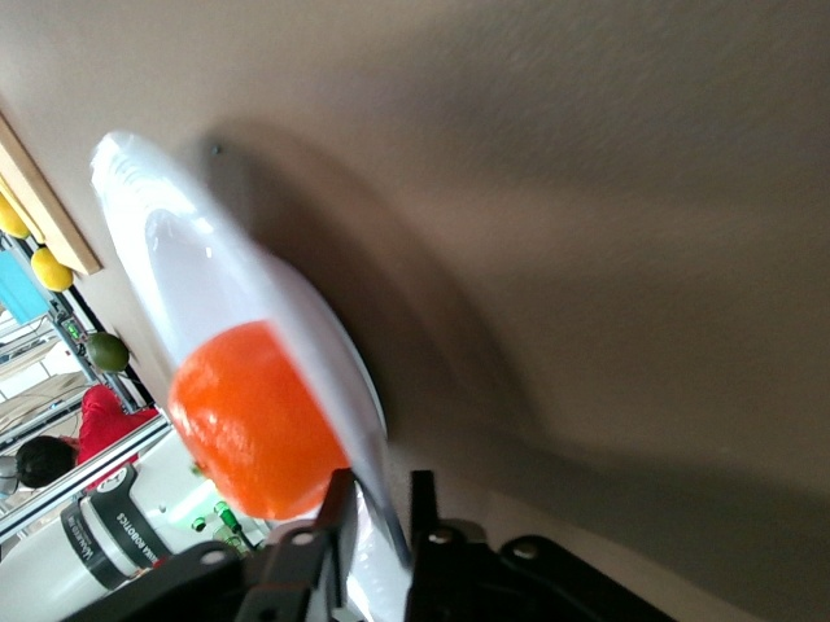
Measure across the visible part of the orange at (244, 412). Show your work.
True size ≈ 6.6 cm
Edge pixels: (202, 344), (305, 511)
Apparent size = sqrt((305 - 202)^2 + (511 - 344)^2) = 196 px
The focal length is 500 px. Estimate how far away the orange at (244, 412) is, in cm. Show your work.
Distance = focal length * true size / apparent size = 500 * 6.6 / 196 = 16.8 cm
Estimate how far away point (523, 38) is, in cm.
8.3
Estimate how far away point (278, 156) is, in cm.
16.1
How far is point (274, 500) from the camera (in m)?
0.162
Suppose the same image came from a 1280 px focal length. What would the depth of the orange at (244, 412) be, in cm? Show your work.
Distance = focal length * true size / apparent size = 1280 * 6.6 / 196 = 43.1 cm
